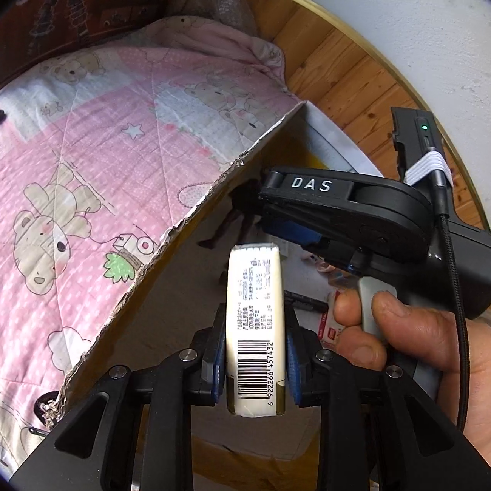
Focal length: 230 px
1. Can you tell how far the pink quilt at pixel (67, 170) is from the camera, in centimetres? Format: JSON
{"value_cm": 17.2}
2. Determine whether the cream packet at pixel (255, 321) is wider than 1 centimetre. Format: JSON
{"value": true}
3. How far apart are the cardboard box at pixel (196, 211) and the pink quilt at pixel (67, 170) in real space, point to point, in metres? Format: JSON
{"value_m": 0.193}
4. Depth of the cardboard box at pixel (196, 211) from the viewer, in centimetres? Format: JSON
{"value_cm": 9.7}
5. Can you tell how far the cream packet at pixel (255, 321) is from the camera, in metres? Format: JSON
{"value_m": 0.083}
